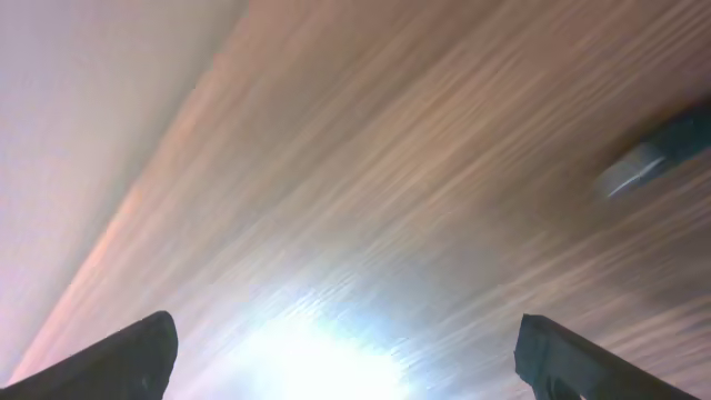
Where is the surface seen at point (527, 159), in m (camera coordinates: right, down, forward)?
(0.064, -0.014, 0.131)

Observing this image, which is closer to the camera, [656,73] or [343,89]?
[656,73]

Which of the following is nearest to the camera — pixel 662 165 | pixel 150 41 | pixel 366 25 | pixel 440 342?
pixel 662 165

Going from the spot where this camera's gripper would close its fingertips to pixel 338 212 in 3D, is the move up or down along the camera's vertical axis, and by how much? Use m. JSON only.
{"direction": "up", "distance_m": 0.028}

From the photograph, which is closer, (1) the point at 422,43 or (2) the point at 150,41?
(1) the point at 422,43

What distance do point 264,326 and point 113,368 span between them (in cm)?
13.8

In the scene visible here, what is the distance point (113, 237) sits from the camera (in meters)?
0.315

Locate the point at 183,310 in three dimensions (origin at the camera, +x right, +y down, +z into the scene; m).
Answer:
(-0.117, 0.077, 0.249)

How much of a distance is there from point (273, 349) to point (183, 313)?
0.089 metres

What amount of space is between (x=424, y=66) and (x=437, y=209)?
0.062 meters

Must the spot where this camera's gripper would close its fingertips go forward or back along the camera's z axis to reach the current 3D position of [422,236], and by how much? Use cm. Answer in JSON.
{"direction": "forward", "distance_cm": 5.8}

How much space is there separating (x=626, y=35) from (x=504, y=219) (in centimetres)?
7.1

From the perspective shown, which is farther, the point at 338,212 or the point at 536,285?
the point at 338,212

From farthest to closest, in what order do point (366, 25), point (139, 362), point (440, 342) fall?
point (366, 25) → point (440, 342) → point (139, 362)

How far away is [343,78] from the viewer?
0.590ft

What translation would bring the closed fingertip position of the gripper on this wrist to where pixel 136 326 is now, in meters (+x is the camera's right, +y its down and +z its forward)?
(-0.048, -0.006, -0.015)

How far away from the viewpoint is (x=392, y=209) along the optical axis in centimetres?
16.1

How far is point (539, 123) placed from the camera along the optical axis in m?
0.129

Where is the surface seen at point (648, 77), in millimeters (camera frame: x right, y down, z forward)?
(93, -38, 112)

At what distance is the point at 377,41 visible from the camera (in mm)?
170

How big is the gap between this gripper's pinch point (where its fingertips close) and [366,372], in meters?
0.083

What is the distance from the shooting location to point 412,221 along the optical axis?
0.155 metres

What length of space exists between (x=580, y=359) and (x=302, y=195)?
0.472 feet

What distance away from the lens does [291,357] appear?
19.0cm

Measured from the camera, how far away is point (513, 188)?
13.3cm

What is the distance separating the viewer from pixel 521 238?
13.0 centimetres

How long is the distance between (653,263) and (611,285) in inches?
0.52
